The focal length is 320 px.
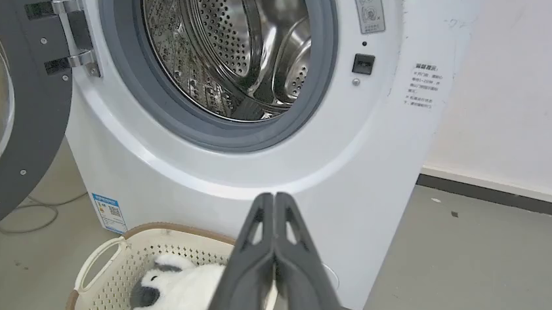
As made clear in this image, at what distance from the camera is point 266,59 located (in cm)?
81.9

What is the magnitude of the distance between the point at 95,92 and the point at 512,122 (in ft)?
3.096

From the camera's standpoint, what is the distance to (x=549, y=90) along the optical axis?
76.2 centimetres

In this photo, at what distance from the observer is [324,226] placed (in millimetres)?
508

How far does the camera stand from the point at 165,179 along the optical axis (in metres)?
0.572

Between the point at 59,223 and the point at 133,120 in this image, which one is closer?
the point at 133,120

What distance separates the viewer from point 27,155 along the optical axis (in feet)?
1.483

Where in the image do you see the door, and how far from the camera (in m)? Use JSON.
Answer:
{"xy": [41, 114], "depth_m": 0.455}

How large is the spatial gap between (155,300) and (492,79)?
0.886 m

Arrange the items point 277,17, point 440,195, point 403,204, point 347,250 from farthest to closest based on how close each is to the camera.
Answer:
1. point 440,195
2. point 277,17
3. point 347,250
4. point 403,204

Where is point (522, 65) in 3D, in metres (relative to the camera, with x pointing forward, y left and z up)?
(0.757, -0.569, 0.207)

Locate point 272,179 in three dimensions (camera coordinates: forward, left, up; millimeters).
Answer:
(514, 5, -40)

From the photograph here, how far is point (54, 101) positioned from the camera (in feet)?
1.543

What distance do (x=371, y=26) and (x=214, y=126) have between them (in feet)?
0.929

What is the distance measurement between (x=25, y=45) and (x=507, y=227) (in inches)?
43.73

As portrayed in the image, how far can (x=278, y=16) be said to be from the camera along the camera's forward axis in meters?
0.761

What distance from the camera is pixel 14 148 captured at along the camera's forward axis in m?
0.433

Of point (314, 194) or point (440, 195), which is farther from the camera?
point (440, 195)
